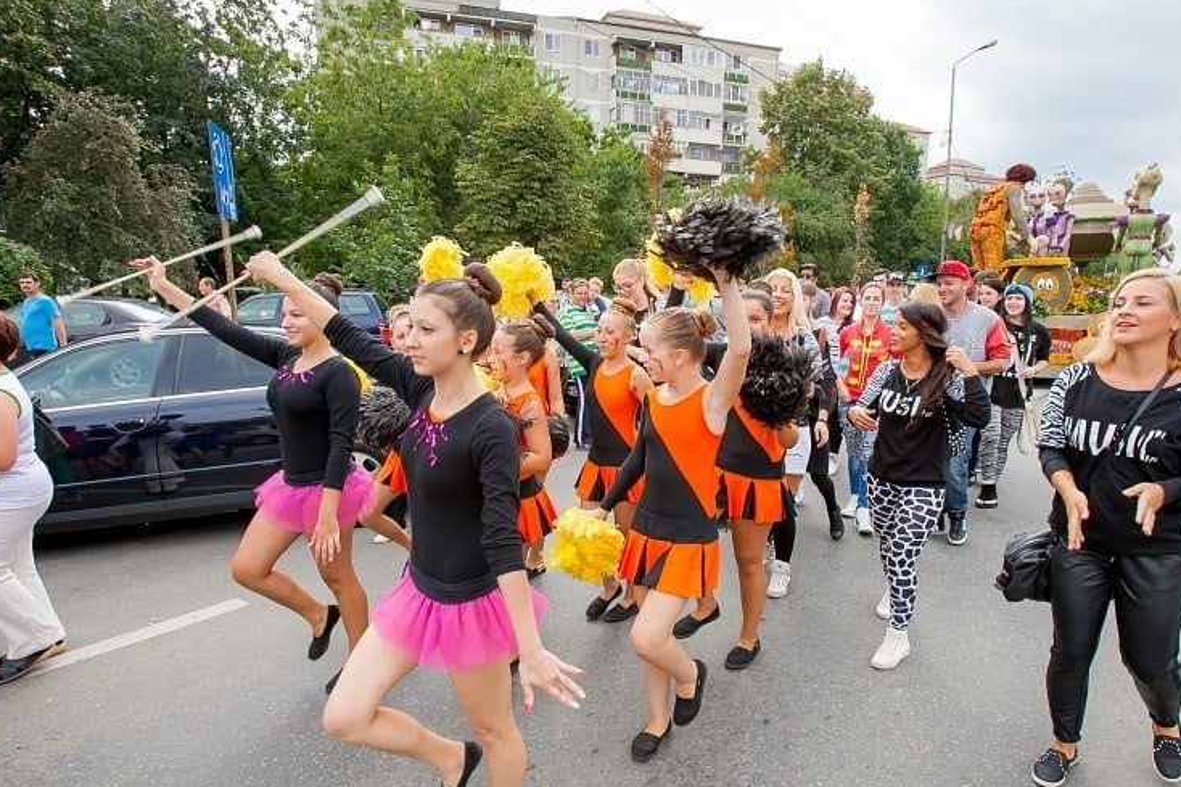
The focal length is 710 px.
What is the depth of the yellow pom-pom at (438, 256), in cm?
391.2
